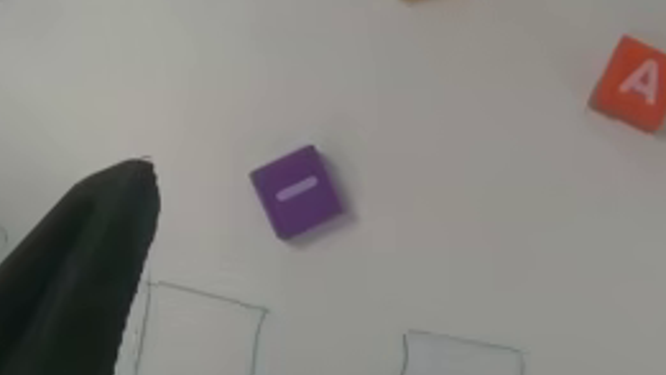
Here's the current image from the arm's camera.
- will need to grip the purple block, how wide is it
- 0.030 metres
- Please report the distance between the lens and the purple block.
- 0.341 metres
